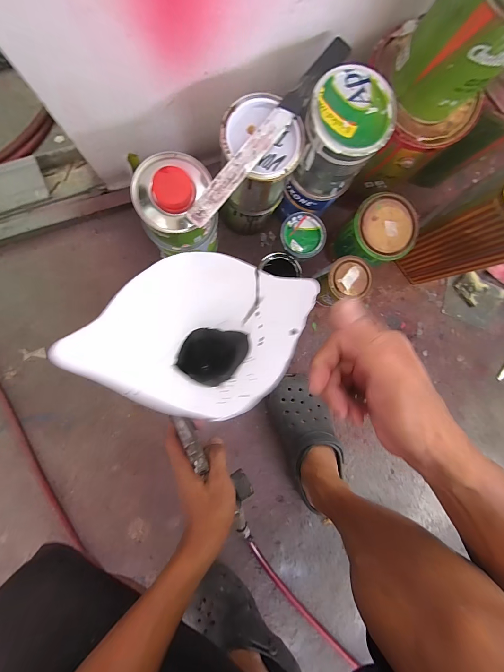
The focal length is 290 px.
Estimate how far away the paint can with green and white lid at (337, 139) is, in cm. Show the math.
Endpoints: (360, 64), (318, 215)
Physical size ≈ 22.1 cm
Apparent size = √((360 − 318)² + (215 − 64)²) = 157 px
Depth = focal length × physical size ÷ apparent size = 290 × 22.1 ÷ 157 = 40.8 cm
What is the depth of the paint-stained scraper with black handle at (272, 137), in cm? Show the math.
Endpoints: (345, 43), (191, 223)
Physical size ≈ 28.6 cm
Apparent size = √((345 − 191)² + (223 − 43)²) = 237 px
Depth = focal length × physical size ÷ apparent size = 290 × 28.6 ÷ 237 = 35.0 cm
